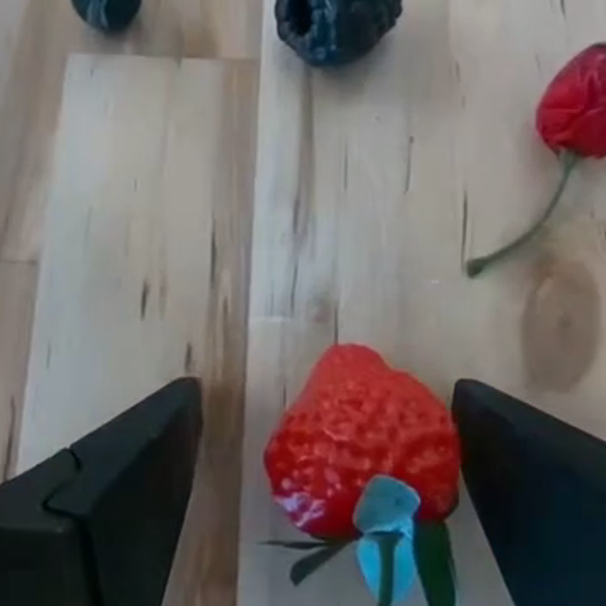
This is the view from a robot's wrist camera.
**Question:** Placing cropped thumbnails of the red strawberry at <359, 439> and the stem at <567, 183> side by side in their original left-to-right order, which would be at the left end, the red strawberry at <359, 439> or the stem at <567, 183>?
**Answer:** the red strawberry

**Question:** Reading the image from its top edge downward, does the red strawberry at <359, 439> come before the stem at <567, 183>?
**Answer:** no

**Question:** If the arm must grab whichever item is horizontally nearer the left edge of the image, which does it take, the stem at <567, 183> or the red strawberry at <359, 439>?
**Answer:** the red strawberry

